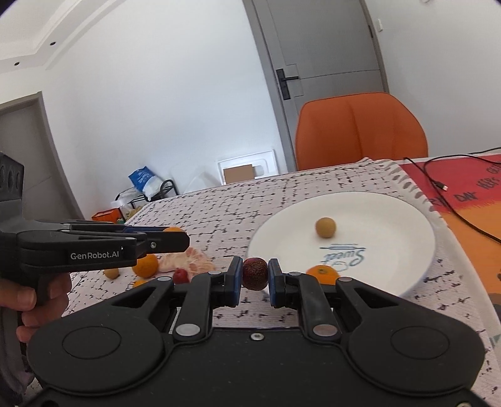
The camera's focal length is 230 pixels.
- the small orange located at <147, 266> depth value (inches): 12.0
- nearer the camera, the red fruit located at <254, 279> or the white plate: red fruit
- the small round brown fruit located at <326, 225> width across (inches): 1.1
